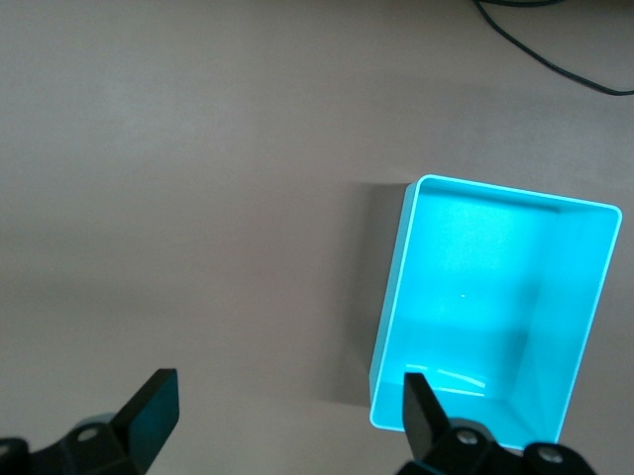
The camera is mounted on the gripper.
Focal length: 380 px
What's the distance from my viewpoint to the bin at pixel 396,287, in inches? About 16.9in
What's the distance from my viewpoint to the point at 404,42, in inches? About 19.9in
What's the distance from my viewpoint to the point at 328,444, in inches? About 23.4in
